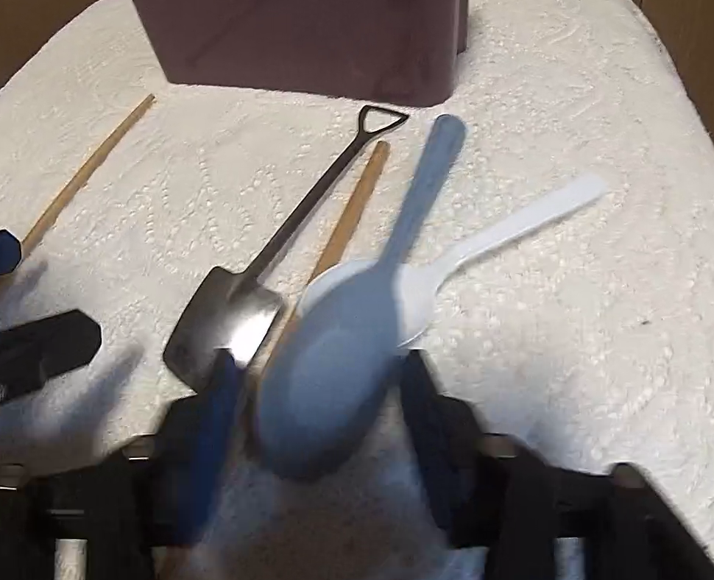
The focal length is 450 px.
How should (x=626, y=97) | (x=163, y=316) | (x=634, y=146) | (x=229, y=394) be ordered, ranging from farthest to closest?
(x=626, y=97) → (x=634, y=146) → (x=163, y=316) → (x=229, y=394)

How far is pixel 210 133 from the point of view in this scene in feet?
0.680

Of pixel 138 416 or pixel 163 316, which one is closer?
pixel 138 416

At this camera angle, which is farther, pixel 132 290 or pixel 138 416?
pixel 132 290

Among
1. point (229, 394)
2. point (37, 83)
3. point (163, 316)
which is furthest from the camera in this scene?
point (37, 83)

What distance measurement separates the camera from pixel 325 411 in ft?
0.390

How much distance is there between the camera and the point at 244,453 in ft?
0.410

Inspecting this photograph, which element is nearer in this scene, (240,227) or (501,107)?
(240,227)

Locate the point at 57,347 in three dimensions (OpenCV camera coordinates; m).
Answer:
(-0.083, 0.018, 0.107)

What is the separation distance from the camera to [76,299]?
0.523 ft

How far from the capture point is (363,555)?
107 mm

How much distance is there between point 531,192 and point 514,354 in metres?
0.070

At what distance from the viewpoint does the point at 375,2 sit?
163 mm

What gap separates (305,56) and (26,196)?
6.82 inches

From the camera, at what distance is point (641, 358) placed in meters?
0.127

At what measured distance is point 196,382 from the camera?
0.136 m

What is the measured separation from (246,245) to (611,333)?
0.442 feet

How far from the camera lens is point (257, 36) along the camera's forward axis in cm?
19.4

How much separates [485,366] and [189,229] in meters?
0.124

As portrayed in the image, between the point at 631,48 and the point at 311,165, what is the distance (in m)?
0.229

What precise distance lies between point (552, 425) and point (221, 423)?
92mm

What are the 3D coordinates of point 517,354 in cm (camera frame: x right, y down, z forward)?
(5.0, 2.1, 13.4)

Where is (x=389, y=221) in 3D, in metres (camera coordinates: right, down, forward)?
(0.012, -0.025, 0.167)
